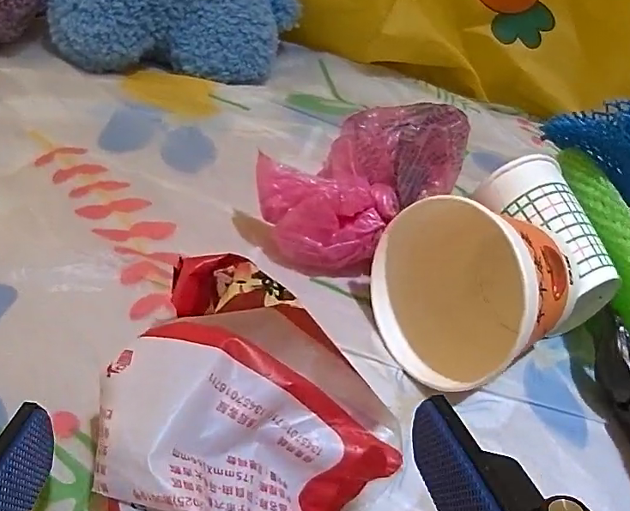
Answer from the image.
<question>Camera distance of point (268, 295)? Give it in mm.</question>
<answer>About 148 millimetres from the camera.</answer>
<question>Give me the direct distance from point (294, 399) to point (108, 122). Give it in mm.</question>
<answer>Straight line: 208 millimetres.</answer>
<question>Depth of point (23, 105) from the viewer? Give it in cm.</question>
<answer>It's 25 centimetres away.</answer>
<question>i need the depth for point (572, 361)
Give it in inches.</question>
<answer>It's roughly 10 inches from the lens.</answer>
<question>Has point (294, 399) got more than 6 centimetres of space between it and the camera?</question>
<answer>yes</answer>
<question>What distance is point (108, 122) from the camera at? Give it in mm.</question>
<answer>The camera is 267 millimetres from point (108, 122).</answer>
